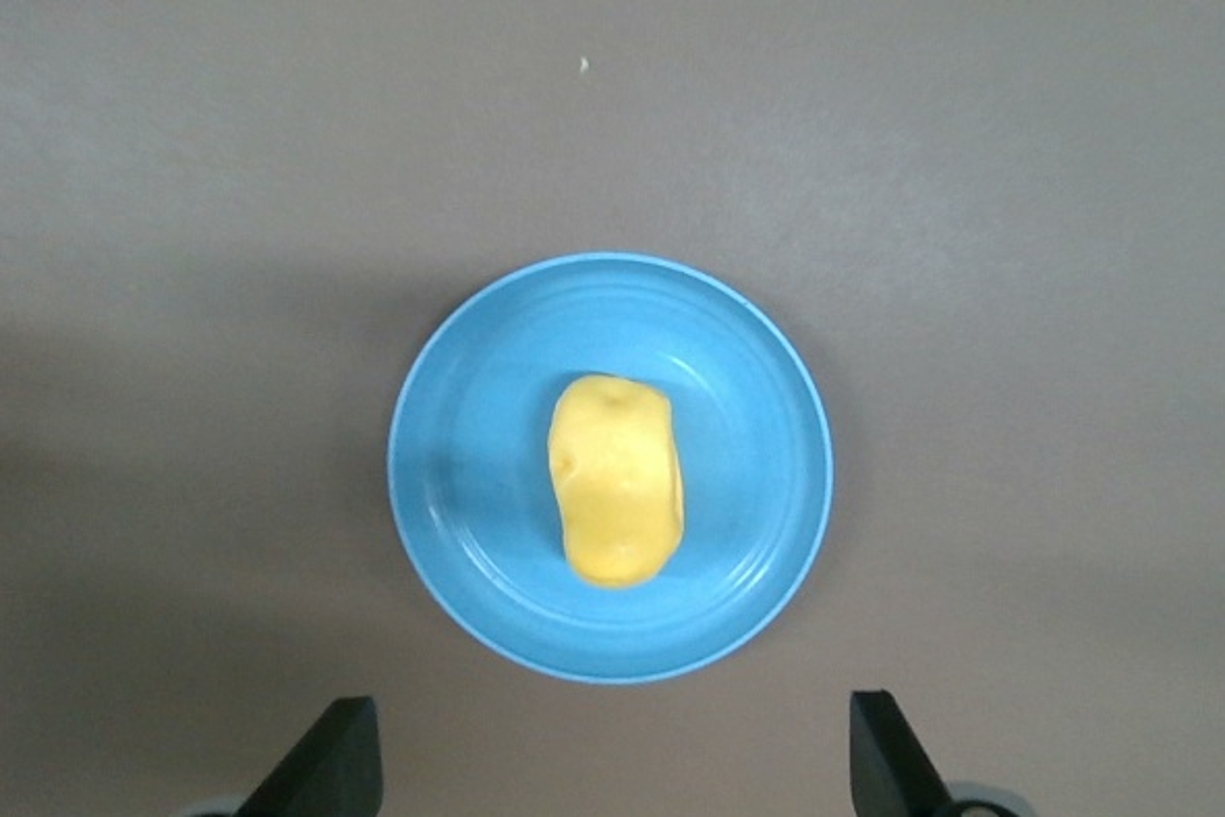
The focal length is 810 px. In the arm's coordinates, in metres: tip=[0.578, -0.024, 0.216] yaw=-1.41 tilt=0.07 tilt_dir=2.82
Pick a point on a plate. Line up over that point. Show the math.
Plate: pixel (475, 477)
Going straight down, the gripper lands at: (649, 500)
Gap right in the image ≈ -0.081 m
Gap up in the image ≈ -0.001 m
Image right, in the arm's axes = (cos(yaw), sin(yaw)) = (cos(-1.41), sin(-1.41)) = (0.160, -0.987)
Image up, in the arm's axes = (-sin(yaw), cos(yaw)) = (0.987, 0.160)
Move = gap right × image right + gap up × image up = -0.081 × (0.160, -0.987) + (-0.001) × (0.987, 0.160) = (-0.014, 0.080) m
New position = tip + move = (0.578, -0.024) + (-0.014, 0.080) = (0.564, 0.056) m
Distance to move = √((-0.014)² + 0.080²) = 0.081 m
Lined up already (within 0.02 m)? 0.081 ≥ 0.02, so no
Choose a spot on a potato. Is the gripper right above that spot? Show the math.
Potato: pixel (610, 482)
Going straight down, the gripper lands at: (649, 500)
Gap right in the image ≈ -0.015 m
Gap up in the image ≈ 0.008 m
Image right, in the arm's axes = (cos(yaw), sin(yaw)) = (cos(-1.41), sin(-1.41)) = (0.160, -0.987)
Image up, in the arm's axes = (-sin(yaw), cos(yaw)) = (0.987, 0.160)
Move = gap right × image right + gap up × image up = -0.015 × (0.160, -0.987) + 0.008 × (0.987, 0.160) = (0.005, 0.016) m
New position = tip + move = (0.578, -0.024) + (0.005, 0.016) = (0.583, -0.008) m
Distance to move = √(0.005² + 0.016²) = 0.017 m
Lined up (within 0.02 m)? 0.017 < 0.02, so yes
